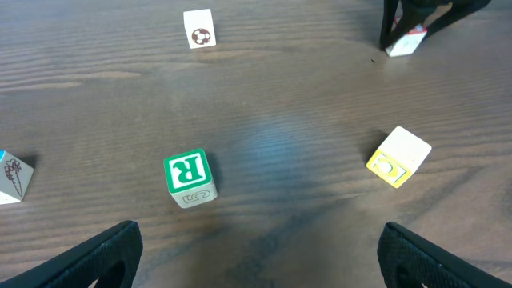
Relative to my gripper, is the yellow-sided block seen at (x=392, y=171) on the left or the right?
right
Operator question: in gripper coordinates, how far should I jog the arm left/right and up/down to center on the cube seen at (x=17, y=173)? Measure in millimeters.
190 mm to the left, 37 mm down
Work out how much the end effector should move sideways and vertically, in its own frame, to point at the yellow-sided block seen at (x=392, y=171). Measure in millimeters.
103 mm to the right, 34 mm down
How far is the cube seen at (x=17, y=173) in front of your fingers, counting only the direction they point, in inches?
approximately 4.0 in
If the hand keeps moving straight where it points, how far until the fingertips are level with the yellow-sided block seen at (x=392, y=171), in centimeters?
approximately 9.8 cm
